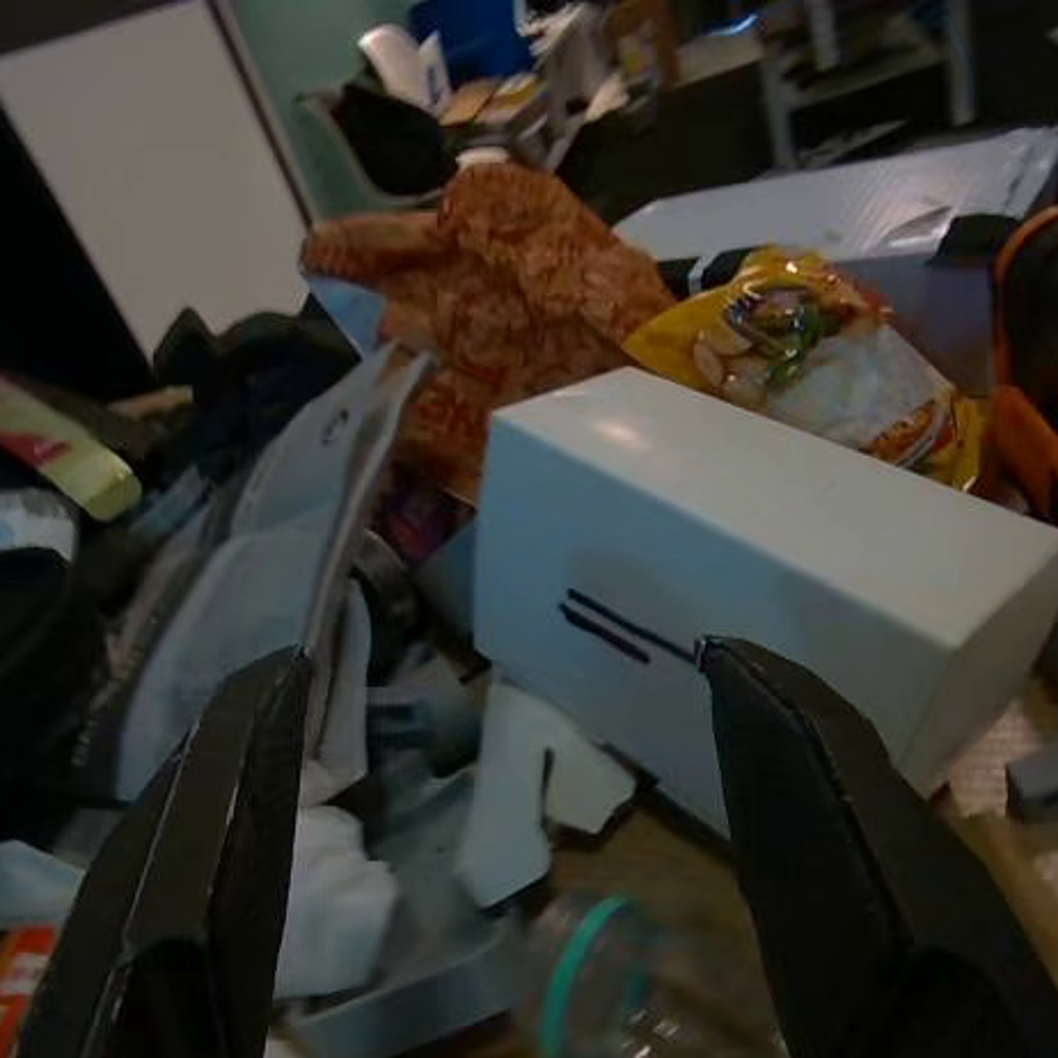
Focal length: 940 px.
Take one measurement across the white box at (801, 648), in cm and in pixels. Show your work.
Actual span ≈ 10.1 cm
Endpoints: (477, 527), (992, 720)
Apparent span = √((992 - 477)² + (720 - 527)²) = 550 px
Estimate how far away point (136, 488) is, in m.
0.413
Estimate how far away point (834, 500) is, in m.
0.157
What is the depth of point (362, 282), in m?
0.332
